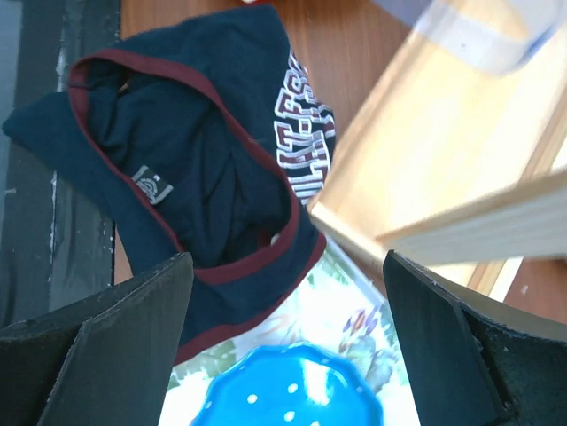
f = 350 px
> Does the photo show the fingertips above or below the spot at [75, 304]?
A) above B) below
A
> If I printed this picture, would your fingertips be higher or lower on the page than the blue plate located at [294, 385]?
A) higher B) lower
A
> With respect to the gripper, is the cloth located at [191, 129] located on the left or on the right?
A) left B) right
A
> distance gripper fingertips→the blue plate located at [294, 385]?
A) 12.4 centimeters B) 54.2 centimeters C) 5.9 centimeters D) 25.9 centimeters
D
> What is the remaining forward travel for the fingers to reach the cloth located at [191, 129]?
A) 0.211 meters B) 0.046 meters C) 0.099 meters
A
